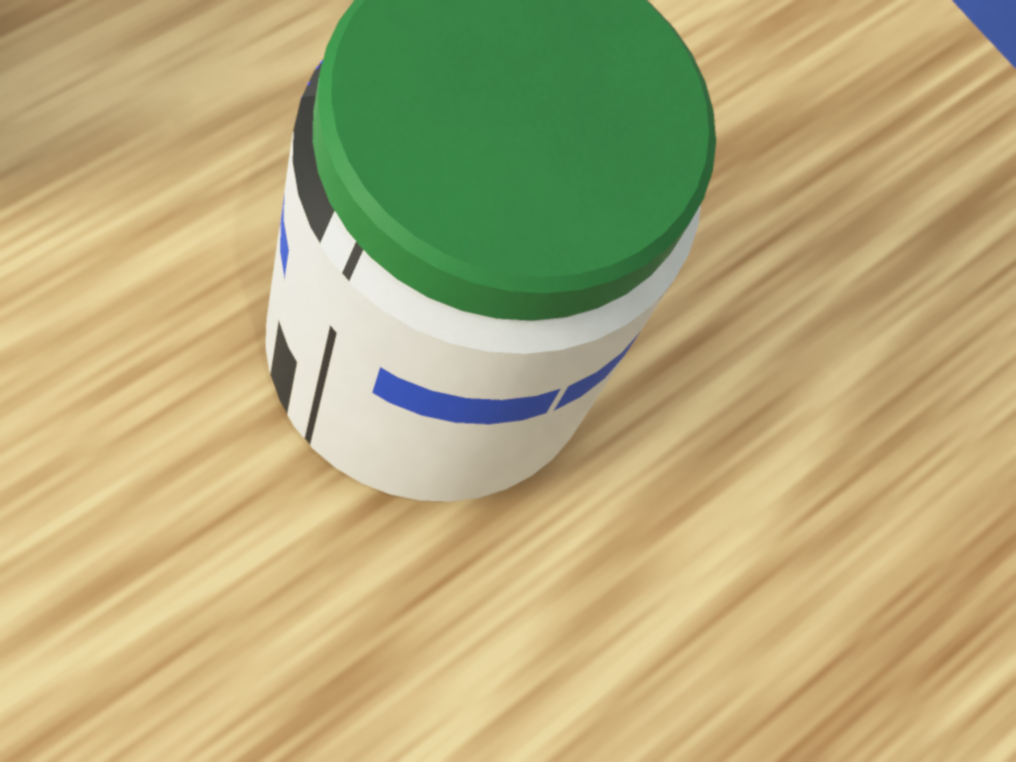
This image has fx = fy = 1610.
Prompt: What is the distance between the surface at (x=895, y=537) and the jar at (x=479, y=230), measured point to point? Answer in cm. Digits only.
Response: 16.1

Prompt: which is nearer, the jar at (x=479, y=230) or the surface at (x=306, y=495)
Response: jar at (x=479, y=230)

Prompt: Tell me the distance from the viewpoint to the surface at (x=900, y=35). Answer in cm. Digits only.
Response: 43.7

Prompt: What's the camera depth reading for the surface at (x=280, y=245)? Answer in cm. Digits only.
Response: 31.5

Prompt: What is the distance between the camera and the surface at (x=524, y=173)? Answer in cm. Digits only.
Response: 27.0

